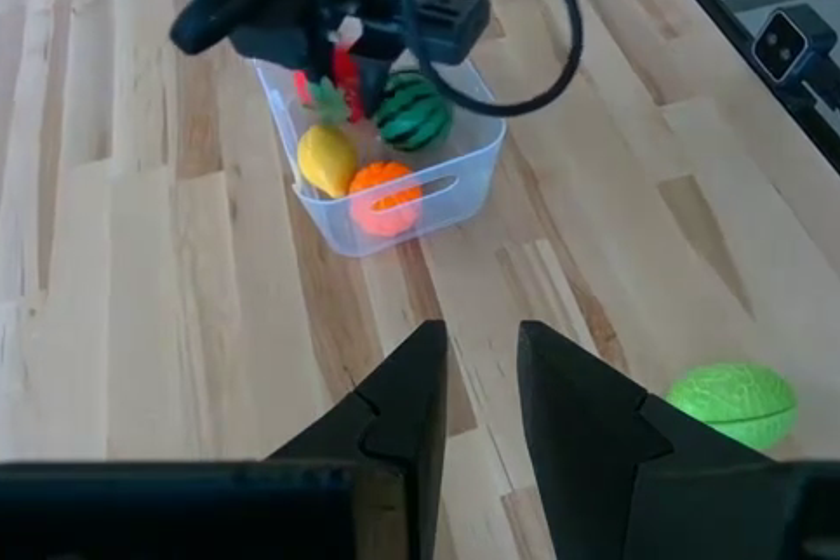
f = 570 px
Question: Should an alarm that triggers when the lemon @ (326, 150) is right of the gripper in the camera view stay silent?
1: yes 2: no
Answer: 1

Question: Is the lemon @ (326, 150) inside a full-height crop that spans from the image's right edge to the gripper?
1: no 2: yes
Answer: 1

